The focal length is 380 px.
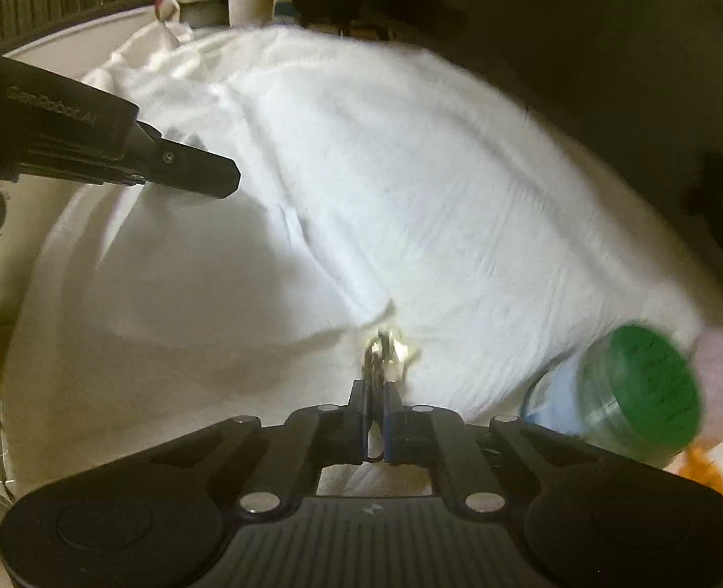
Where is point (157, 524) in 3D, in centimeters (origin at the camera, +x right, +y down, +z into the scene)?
(-3.2, 3.5, 4.5)

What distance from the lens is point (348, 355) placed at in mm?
200

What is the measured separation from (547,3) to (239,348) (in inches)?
14.71

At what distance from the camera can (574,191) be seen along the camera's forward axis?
0.28 metres

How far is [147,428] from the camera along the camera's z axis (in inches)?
6.29

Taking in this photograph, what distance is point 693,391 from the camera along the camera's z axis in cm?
11.6

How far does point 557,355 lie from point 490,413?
47 millimetres

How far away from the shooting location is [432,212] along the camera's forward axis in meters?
0.24

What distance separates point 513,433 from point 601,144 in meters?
0.28

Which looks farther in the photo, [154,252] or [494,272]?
[154,252]

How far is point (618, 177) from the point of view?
0.24 metres

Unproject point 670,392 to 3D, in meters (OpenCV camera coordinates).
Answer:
(0.127, 0.040, 0.116)

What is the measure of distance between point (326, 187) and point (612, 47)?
258 mm

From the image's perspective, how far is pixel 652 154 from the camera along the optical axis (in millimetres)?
206

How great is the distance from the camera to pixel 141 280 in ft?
0.73

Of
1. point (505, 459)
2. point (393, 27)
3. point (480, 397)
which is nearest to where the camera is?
point (505, 459)

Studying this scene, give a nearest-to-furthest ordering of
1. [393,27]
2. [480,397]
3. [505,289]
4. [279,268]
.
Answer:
[480,397]
[505,289]
[279,268]
[393,27]

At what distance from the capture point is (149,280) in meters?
0.22

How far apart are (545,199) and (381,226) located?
0.12 meters

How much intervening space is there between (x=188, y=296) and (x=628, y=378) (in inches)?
9.15

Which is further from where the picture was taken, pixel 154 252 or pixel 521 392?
pixel 154 252

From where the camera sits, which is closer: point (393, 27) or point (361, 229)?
point (361, 229)

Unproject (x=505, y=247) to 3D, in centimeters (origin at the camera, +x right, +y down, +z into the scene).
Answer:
(8.7, -2.9, 22.0)
